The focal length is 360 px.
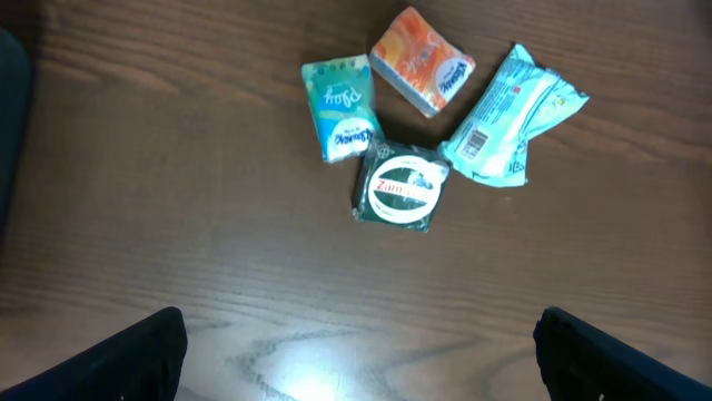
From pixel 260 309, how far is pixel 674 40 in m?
0.464

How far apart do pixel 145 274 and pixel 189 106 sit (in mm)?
140

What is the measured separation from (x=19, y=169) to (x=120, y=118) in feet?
0.274

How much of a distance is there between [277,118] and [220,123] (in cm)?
4.6

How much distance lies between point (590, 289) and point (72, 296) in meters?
0.447

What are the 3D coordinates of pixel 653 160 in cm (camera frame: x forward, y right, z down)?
(34.7, 28.6, -3.9)

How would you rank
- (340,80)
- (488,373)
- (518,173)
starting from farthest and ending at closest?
(488,373) > (518,173) > (340,80)

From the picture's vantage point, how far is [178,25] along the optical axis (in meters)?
0.291

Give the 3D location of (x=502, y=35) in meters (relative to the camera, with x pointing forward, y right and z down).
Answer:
(0.326, 0.130, -0.151)

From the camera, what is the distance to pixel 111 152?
284 millimetres

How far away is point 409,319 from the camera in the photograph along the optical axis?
0.316 meters

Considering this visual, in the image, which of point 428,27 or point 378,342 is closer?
point 428,27

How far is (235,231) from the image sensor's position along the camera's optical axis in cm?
29.7

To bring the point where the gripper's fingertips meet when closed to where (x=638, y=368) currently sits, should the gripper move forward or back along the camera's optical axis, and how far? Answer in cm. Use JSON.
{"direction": "back", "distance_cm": 3.2}

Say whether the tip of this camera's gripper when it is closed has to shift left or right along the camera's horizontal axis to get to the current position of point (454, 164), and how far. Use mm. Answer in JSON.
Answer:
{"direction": "right", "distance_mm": 81}

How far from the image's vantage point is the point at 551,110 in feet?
0.962

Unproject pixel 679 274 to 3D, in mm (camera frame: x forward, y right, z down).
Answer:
(351, 314, 72)

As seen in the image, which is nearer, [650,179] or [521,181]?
[521,181]

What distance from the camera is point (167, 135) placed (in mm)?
290

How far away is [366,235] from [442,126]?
11.7 centimetres

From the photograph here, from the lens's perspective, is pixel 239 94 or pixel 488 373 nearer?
pixel 239 94

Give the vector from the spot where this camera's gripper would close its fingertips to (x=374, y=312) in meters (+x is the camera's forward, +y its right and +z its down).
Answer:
(0.217, 0.014, 0.062)

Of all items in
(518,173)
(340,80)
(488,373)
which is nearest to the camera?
(340,80)

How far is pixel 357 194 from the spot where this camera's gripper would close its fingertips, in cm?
20.1

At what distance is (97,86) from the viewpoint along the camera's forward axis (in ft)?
0.928

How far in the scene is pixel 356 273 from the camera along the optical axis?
0.310 m

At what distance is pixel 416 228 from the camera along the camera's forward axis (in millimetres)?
291
